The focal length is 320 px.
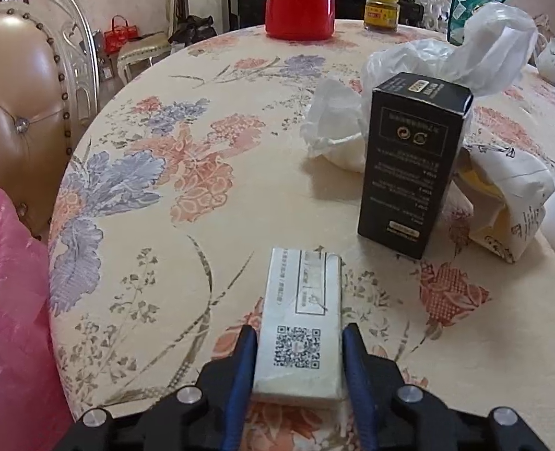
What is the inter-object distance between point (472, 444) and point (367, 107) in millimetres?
170

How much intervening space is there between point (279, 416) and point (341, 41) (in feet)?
2.09

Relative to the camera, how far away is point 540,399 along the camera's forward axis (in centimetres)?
9.5

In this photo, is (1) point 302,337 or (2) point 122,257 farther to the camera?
(2) point 122,257

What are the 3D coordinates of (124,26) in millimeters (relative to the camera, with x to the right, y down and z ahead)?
(-1766, -2289, 2851)

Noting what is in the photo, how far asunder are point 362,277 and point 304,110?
19.9cm

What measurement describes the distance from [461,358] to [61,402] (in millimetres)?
195

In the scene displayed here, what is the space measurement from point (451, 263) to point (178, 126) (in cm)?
25.1

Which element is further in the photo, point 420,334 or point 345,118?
point 345,118

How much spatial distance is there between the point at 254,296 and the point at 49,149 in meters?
0.44

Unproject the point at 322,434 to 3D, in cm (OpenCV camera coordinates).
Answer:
(1.6, 7.7, 10.0)

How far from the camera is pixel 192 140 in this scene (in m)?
0.26

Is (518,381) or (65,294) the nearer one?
(518,381)

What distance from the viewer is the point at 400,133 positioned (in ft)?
0.40

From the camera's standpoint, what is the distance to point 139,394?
0.367ft

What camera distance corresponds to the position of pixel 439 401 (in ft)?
0.22

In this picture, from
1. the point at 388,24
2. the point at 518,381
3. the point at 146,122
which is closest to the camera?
the point at 518,381

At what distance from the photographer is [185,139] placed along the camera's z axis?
10.24 inches

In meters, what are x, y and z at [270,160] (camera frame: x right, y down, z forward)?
(-0.005, -0.047, 0.230)

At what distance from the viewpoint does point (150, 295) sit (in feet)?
0.49

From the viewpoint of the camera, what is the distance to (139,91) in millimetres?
372

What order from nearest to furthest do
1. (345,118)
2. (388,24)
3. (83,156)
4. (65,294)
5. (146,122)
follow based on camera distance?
1. (65,294)
2. (345,118)
3. (83,156)
4. (146,122)
5. (388,24)

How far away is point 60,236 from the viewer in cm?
18.2
